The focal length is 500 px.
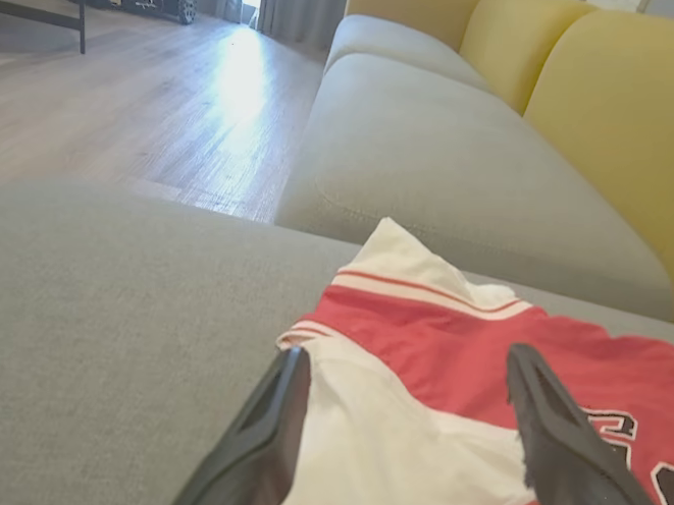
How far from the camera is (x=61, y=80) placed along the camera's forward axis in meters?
1.752

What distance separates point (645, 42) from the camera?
100.5cm

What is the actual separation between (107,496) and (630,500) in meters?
0.195

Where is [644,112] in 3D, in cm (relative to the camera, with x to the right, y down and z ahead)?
(58.5, -27.1, 91.4)

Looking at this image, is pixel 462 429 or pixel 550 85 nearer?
pixel 462 429

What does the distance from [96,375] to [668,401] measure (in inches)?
13.57

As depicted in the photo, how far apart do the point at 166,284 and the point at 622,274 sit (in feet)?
1.875

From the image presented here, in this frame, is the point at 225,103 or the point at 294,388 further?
the point at 225,103

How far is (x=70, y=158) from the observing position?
1.303 meters

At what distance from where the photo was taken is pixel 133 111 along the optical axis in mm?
1678

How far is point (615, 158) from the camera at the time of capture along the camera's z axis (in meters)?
0.973

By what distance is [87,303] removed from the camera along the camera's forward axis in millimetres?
294

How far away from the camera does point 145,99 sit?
180.9 cm

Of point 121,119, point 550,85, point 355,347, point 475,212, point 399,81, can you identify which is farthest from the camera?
point 121,119

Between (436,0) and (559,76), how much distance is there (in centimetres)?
146.6

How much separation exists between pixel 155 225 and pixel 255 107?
174.2 centimetres

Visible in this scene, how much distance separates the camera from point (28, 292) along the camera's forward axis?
11.68 inches

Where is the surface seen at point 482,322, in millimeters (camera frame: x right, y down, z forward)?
(102, 48, 336)

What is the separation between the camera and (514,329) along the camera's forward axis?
1.101 feet

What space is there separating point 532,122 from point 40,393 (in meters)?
1.480

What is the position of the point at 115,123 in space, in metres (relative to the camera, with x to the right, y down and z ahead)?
(-0.619, -0.359, 1.553)

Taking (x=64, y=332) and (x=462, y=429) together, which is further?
(x=64, y=332)

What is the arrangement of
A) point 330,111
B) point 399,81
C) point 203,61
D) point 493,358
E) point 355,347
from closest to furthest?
point 355,347 < point 493,358 < point 330,111 < point 399,81 < point 203,61
